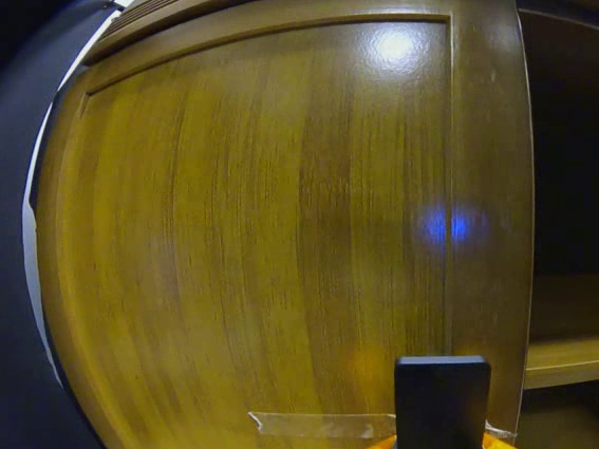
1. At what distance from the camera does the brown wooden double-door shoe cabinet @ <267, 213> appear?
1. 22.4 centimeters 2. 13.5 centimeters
2. 13.5 centimeters
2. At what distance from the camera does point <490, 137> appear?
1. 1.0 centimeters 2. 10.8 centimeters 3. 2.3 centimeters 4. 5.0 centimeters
2. 10.8 centimeters
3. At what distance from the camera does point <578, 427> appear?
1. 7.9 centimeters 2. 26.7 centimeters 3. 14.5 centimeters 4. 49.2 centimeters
2. 26.7 centimeters
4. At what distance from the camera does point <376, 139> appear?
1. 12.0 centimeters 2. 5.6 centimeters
1. 12.0 centimeters
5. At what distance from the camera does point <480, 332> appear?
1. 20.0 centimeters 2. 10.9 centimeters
2. 10.9 centimeters
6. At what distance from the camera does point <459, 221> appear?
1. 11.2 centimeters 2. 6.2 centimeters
1. 11.2 centimeters
